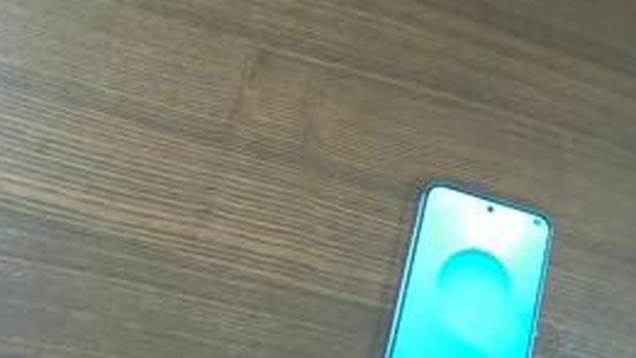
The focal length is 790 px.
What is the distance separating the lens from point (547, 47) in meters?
0.422

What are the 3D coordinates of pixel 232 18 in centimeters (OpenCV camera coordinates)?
(-4.1, -7.8, 37.9)

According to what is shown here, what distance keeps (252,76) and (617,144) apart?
0.204 meters

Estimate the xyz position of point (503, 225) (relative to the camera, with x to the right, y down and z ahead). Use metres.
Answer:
(0.092, 0.022, 0.393)

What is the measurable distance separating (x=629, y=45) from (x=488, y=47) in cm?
9.0

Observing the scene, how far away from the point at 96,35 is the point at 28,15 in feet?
0.101

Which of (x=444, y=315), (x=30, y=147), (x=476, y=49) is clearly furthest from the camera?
(x=476, y=49)

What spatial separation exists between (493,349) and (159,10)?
22.6 cm

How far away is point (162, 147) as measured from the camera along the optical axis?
14.29 inches

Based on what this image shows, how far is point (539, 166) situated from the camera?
41.2 cm

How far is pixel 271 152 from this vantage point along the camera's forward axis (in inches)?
14.80

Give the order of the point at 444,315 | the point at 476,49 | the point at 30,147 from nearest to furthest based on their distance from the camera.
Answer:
1. the point at 30,147
2. the point at 444,315
3. the point at 476,49

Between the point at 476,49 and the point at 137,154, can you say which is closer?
the point at 137,154

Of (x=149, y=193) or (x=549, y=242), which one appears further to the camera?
(x=549, y=242)

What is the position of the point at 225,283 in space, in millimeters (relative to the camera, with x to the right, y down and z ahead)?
(-41, 46, 363)

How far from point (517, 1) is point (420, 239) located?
5.69 inches

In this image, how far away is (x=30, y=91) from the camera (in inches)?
13.81

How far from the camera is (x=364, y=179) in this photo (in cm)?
38.6

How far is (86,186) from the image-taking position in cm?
35.2

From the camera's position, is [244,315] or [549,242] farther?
[549,242]

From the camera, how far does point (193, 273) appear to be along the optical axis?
0.360m

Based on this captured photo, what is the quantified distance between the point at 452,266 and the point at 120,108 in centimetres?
17.3

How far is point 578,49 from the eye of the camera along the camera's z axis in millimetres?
428
